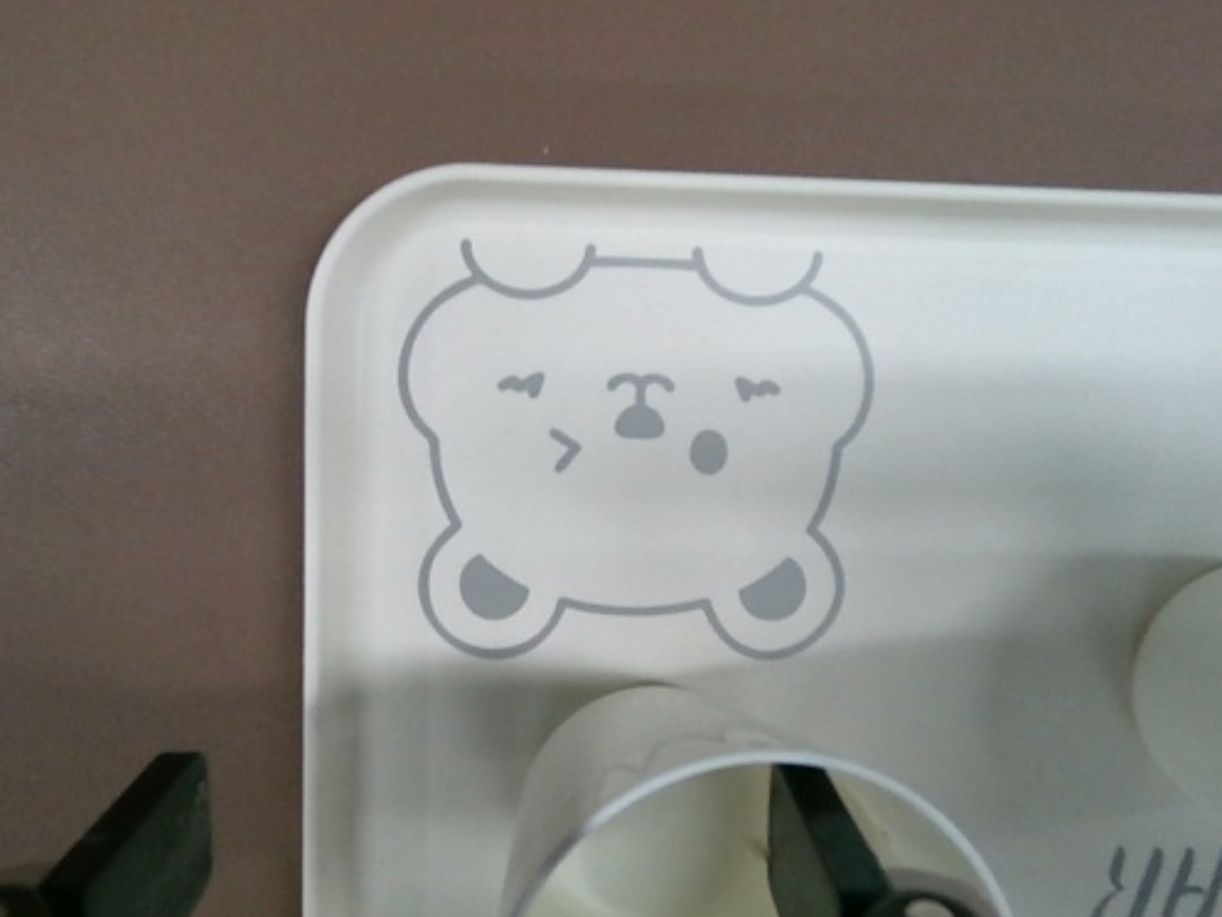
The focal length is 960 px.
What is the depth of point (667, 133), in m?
0.208
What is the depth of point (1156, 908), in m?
0.222
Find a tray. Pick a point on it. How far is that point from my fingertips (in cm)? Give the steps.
Where the fingertips would meet: pixel (488, 808), depth ≈ 16.4 cm
Tray: pixel (861, 463), depth ≈ 21.1 cm
Forward = object depth - fingertip depth = 21.1 - 16.4 = 4.7 cm
Right of the fingertips ≈ 8.0 cm
Down from the fingertips ≈ -5.9 cm
Distance = √(forward² + right² + down²) = √(4.7² + 8.0² + (-5.9)²) = 11.0 cm
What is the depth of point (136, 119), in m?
0.202
